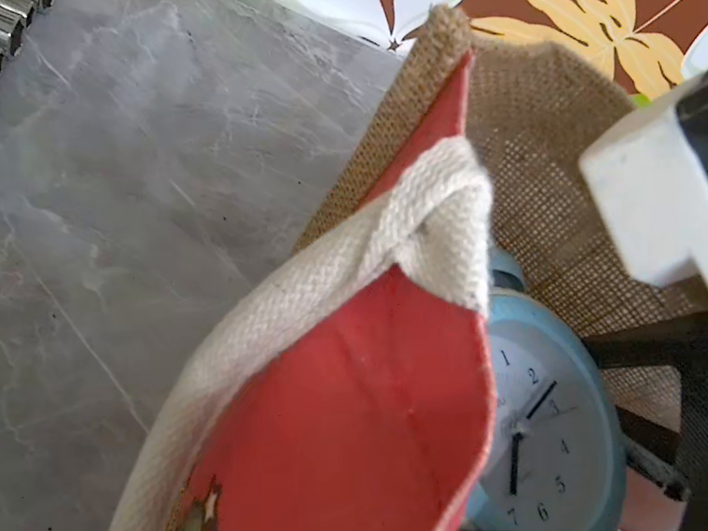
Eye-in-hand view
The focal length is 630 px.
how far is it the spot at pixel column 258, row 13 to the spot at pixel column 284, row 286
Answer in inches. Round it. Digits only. 17
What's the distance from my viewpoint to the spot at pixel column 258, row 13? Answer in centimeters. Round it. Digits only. 51
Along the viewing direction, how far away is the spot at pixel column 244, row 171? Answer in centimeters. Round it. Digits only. 42
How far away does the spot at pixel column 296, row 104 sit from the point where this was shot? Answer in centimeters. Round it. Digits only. 48
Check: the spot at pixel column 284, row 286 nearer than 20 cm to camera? yes
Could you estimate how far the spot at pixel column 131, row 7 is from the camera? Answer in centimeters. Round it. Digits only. 45
